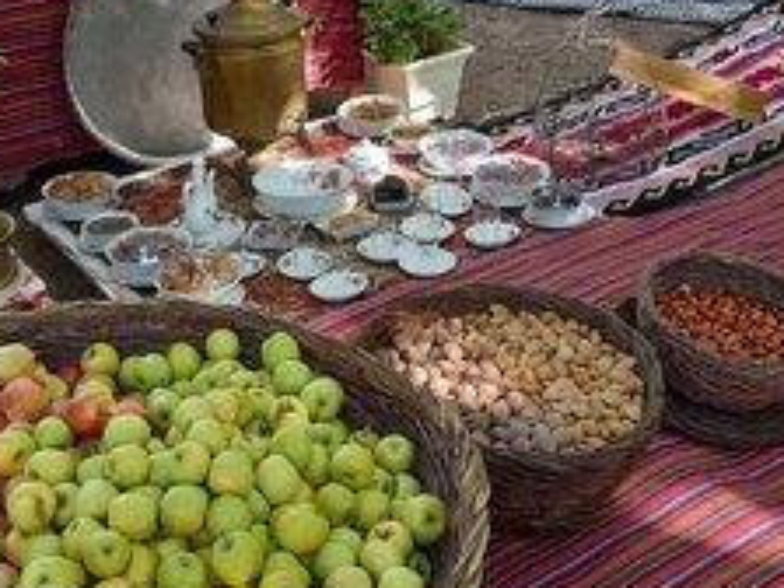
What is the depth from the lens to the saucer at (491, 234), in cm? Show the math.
Edges: (462, 235), (521, 233)
True size across the line of sight: about 16.8 cm
Apparent size = sqrt((521 - 462)^2 + (235 - 233)^2) = 59 px
Focal length: about 1180 px
Depth = focal length * true size / apparent size = 1180 * 16.8 / 59 = 336.0 cm
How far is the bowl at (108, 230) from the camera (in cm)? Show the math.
Edges: (79, 246), (128, 211)
True size across the line of sight: about 17.6 cm
Apparent size = sqrt((128 - 79)^2 + (246 - 211)^2) = 60 px
Depth = focal length * true size / apparent size = 1180 * 17.6 / 60 = 346.1 cm
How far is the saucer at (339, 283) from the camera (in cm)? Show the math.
Edges: (308, 290), (370, 280)
True size across the line of sight: about 16.8 cm
Apparent size = sqrt((370 - 308)^2 + (290 - 280)^2) = 63 px
Depth = focal length * true size / apparent size = 1180 * 16.8 / 63 = 314.7 cm
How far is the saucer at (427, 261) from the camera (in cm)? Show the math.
Edges: (396, 261), (458, 261)
True size across the line of sight: about 17.1 cm
Apparent size = 458 - 396 = 62 px
Depth = focal length * true size / apparent size = 1180 * 17.1 / 62 = 325.5 cm
